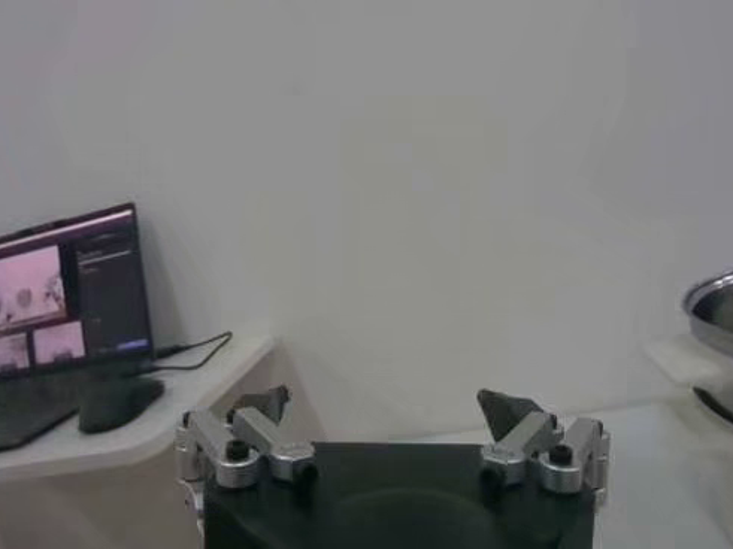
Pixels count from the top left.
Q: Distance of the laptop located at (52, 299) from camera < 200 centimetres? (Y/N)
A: Y
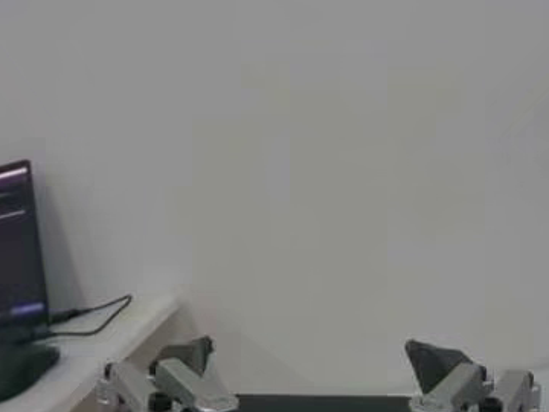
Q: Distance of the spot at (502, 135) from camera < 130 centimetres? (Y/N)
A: Y
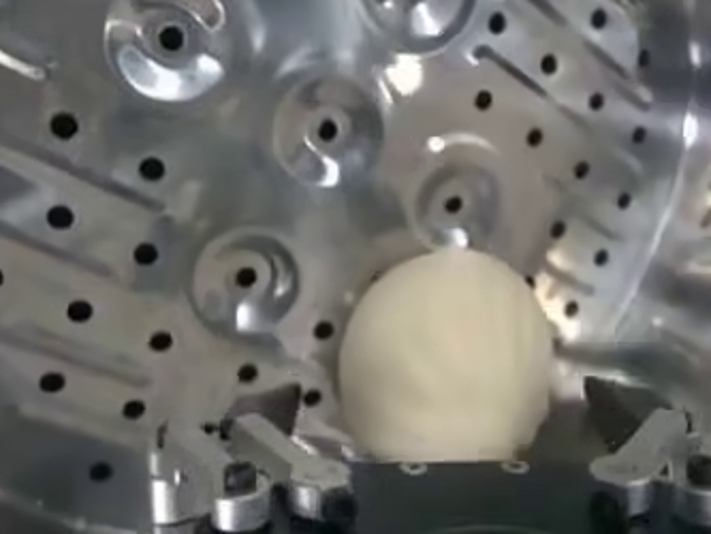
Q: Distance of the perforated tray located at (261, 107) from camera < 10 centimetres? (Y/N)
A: N
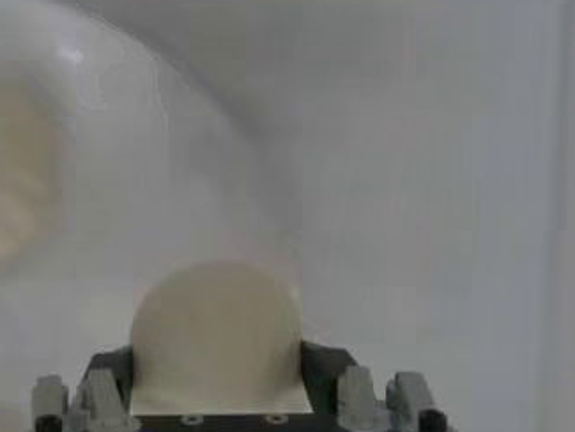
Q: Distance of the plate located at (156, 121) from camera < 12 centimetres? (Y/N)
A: N
